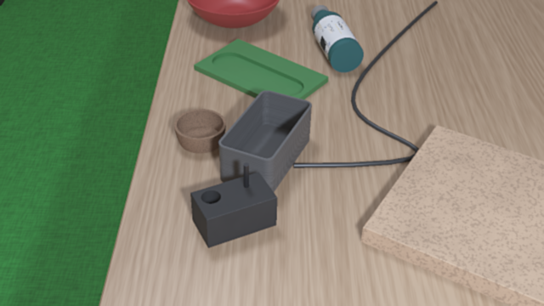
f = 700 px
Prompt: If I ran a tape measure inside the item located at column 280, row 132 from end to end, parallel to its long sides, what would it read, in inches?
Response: 4.9 inches

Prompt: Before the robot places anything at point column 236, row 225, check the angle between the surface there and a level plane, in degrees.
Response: 90 deg

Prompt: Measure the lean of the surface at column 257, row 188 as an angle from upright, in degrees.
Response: 90 deg

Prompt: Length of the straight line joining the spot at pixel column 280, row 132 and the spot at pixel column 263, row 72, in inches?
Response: 5.7 inches

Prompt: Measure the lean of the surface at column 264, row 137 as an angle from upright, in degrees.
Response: 90 deg

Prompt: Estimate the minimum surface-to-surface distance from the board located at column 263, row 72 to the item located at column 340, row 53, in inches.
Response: 0.8 inches

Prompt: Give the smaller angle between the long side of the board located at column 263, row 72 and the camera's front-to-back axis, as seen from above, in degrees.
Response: 53 deg

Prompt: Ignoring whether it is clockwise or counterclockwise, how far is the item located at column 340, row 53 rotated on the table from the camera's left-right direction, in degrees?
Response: 76 deg

